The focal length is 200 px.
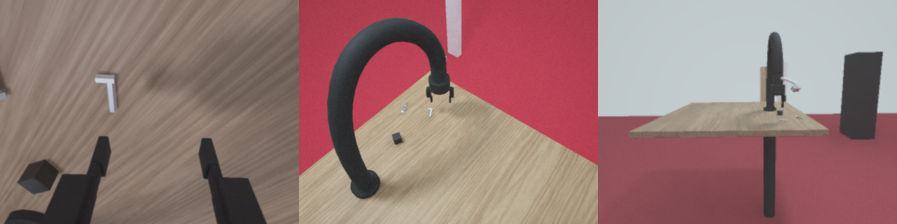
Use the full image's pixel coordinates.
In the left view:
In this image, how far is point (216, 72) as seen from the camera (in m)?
0.177

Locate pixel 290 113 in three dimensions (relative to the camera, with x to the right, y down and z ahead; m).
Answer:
(0.143, 0.001, 0.200)

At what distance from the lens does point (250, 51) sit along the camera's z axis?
0.164 meters

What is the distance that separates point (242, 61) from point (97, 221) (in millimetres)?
364

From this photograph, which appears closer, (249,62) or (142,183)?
(249,62)

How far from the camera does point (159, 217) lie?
1.146ft

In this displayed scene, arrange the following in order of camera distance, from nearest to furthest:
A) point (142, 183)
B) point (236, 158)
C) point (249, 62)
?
point (249, 62)
point (236, 158)
point (142, 183)

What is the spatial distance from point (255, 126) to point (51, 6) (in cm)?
21.9

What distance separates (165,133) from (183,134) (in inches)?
0.85

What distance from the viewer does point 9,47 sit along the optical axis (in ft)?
0.564

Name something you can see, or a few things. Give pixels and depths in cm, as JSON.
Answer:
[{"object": "hex key", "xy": [110, 89], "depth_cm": 18.4}, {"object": "block", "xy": [38, 177], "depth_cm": 24.8}]

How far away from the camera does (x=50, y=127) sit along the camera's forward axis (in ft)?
0.746

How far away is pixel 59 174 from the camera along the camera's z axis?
0.284 metres

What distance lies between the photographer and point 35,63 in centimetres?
18.0

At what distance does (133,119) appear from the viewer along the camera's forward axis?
0.704ft

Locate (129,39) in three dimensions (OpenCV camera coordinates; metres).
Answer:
(-0.016, -0.059, 0.163)

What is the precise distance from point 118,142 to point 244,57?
0.160 metres

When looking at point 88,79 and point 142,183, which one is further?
point 142,183
